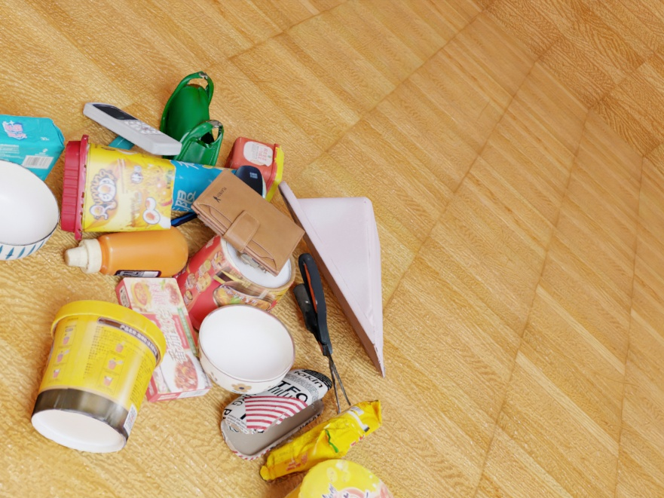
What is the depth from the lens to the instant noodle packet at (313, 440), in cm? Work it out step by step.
Edges: (262, 478), (381, 412)
Real size across the view ≈ 15.5 cm
Size in pixels = √((381 − 262)² + (478 − 412)²) = 136 px
Focal length ≈ 690 px
Distance from the camera = focal length × real size ÷ size in pixels = 690 × 15.5 ÷ 136 = 78.6 cm
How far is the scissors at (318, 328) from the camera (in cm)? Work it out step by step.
Edges: (299, 255), (337, 412)
Real size across the view ≈ 20.9 cm
Size in pixels = √((337 − 299)² + (412 − 255)²) = 162 px
Distance from the camera = focal length × real size ÷ size in pixels = 690 × 20.9 ÷ 162 = 89.0 cm
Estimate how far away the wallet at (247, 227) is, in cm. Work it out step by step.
Edges: (206, 188), (290, 256)
Real size across the view ≈ 13.1 cm
Size in pixels = √((290 − 206)² + (256 − 188)²) = 108 px
Distance from the camera = focal length × real size ÷ size in pixels = 690 × 13.1 ÷ 108 = 83.7 cm
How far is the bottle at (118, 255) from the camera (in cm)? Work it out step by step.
Edges: (63, 253), (188, 253)
Real size across the view ≈ 15.0 cm
Size in pixels = 188 − 63 = 125 px
Distance from the camera = focal length × real size ÷ size in pixels = 690 × 15.0 ÷ 125 = 82.8 cm
